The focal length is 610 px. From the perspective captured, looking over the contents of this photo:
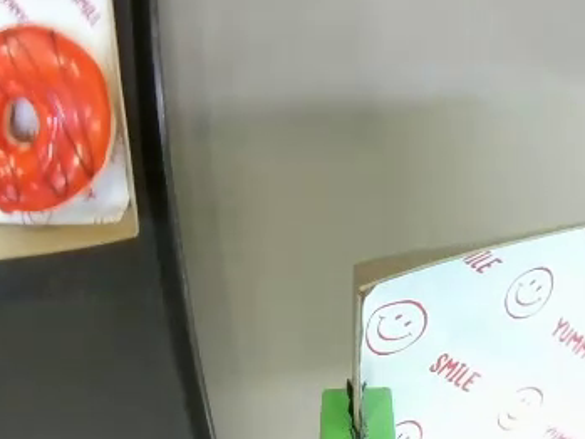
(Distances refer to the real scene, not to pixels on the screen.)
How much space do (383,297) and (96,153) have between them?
0.181 m

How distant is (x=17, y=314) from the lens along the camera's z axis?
33.6 centimetres

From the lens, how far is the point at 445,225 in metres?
0.339

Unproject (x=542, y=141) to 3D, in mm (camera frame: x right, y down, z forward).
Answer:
(143, -46, 328)

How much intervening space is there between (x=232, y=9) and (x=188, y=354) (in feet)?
0.634

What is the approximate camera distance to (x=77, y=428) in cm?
35.8

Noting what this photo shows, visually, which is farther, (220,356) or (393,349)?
(220,356)

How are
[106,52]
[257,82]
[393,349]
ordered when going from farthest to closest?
1. [257,82]
2. [106,52]
3. [393,349]

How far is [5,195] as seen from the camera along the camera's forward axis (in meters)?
0.281

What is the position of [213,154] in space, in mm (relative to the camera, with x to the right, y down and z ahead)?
(-42, -34, 322)

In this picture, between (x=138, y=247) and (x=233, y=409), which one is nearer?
(x=138, y=247)

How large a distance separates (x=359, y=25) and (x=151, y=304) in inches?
7.45

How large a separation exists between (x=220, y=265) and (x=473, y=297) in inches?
7.82

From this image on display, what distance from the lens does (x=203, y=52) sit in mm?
307

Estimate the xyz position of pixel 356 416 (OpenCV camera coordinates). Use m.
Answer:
(0.013, 0.043, 0.128)

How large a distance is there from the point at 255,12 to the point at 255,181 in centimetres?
9.0

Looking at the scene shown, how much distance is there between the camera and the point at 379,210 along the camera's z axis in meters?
0.334

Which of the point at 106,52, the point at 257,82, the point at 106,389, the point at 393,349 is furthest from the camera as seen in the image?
the point at 106,389

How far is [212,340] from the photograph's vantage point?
1.151 ft

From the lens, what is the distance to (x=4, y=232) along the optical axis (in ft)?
1.003

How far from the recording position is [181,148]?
32.0 cm

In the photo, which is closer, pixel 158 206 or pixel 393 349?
pixel 393 349

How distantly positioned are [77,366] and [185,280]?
89 mm
